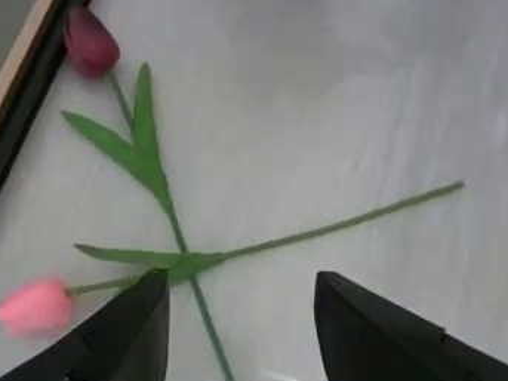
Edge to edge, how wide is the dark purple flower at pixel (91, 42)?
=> Approx. 4.6 centimetres.
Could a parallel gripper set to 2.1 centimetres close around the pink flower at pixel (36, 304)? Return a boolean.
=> False
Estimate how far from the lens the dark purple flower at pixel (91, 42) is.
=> Approx. 33.7 centimetres.
